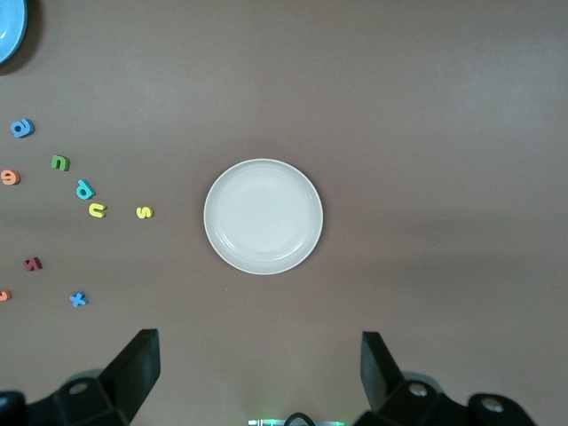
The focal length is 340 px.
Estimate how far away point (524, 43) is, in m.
0.529
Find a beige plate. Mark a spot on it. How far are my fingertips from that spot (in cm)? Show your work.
Where the fingertips would meet: at (263, 339), depth: about 16.4 cm
Beige plate: at (264, 216), depth: about 59.3 cm
Ahead = object depth - fingertip depth = 59.3 - 16.4 = 42.9 cm
Right of the fingertips: about -2.7 cm
Down from the fingertips: about -5.7 cm
Straight-line distance = sqrt(ahead^2 + right^2 + down^2) = sqrt(42.9^2 + (-2.7)^2 + (-5.7)^2) = 43.4 cm
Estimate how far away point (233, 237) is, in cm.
60.1
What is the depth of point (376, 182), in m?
0.581
